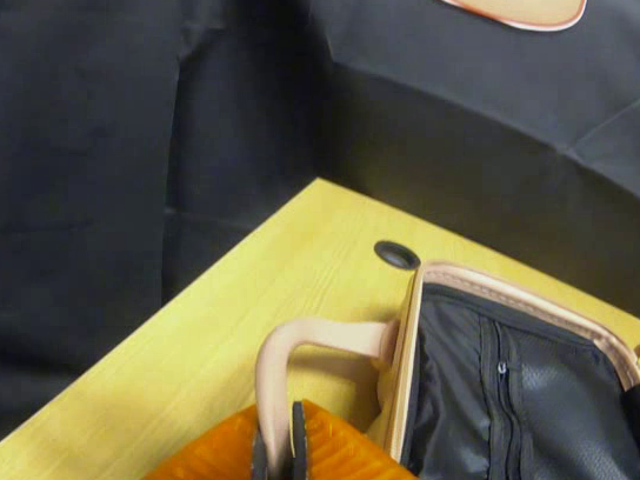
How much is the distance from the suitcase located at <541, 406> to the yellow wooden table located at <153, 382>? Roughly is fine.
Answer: approx. 20 cm
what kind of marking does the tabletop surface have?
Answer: it has a light wood grain pattern.
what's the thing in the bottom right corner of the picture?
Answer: it's an open case with a dark lining and a peach-coloured edge.
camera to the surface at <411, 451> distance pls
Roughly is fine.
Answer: approx. 12 cm
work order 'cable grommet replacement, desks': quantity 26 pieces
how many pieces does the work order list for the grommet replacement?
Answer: the work order lists 26 pieces.
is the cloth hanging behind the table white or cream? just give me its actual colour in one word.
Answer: black
